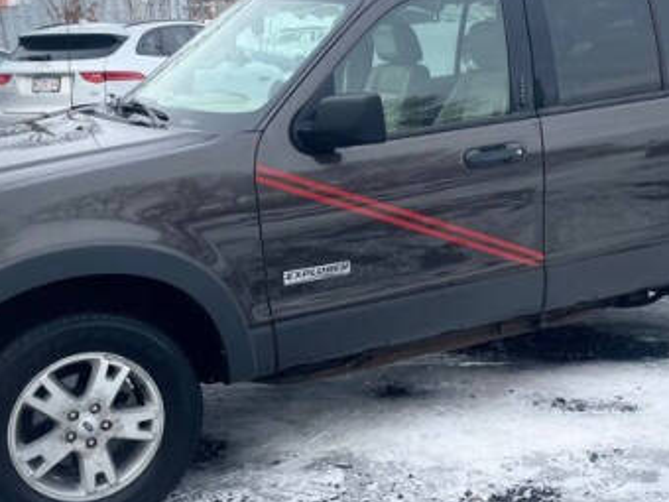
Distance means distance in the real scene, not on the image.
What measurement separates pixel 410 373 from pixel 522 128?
1455mm

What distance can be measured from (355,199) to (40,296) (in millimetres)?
1118

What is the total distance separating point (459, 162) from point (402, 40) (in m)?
0.51

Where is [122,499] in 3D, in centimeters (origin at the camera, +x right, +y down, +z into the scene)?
(-70, 82, 399)

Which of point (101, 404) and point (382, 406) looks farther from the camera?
point (382, 406)

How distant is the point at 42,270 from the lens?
376cm

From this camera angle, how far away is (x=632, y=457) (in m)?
4.28

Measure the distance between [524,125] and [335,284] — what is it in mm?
992

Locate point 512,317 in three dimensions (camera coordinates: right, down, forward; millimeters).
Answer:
(713, 267, 4677)

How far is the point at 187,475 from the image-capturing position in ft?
14.6

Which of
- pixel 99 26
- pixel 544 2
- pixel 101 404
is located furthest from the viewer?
pixel 99 26

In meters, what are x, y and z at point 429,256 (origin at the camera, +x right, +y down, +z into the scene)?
(0.36, 0.02, 4.38)

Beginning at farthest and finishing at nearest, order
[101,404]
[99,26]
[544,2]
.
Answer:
[99,26]
[544,2]
[101,404]

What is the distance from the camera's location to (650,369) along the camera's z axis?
5285 mm

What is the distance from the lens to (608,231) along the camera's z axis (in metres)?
4.73

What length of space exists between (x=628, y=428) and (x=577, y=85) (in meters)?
1.37

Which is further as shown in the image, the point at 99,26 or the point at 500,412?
the point at 99,26

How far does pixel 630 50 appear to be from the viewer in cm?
480

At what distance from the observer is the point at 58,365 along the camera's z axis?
383 cm

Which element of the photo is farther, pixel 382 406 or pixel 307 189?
pixel 382 406

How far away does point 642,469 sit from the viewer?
4.18 metres

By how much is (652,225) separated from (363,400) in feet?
4.75

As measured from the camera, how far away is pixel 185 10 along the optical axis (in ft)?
89.8
